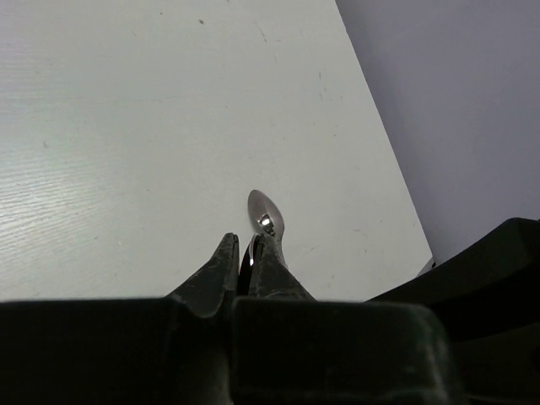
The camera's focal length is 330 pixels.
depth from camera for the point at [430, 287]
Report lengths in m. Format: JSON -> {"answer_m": 0.140}
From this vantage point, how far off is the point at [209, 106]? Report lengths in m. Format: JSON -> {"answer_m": 0.388}
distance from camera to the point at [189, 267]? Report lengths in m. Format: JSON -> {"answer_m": 0.324}
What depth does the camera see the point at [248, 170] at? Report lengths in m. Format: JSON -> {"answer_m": 0.405}
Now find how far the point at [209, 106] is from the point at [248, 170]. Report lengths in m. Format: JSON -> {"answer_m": 0.088}
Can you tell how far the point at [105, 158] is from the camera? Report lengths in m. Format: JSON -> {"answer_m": 0.294}
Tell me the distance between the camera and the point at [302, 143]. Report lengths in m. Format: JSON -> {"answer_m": 0.490}
